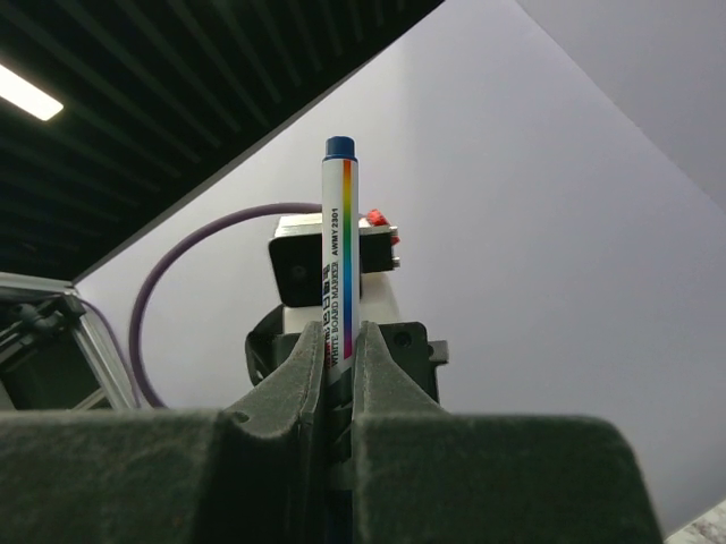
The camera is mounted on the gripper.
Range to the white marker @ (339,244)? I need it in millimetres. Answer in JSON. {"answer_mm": 121}
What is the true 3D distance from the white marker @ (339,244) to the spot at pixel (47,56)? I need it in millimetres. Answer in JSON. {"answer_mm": 2970}
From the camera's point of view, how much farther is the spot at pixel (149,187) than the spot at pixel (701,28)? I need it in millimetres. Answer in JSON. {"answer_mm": 2812}
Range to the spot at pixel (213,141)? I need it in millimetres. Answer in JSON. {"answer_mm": 3477}
